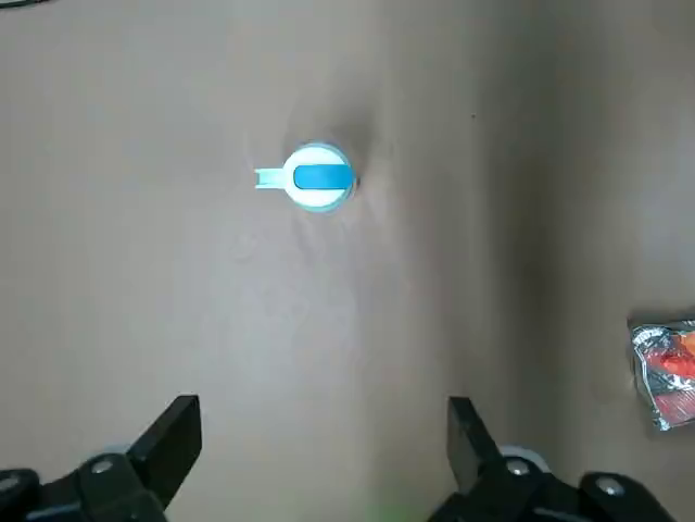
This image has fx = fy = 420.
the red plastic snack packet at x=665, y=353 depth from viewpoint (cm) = 60
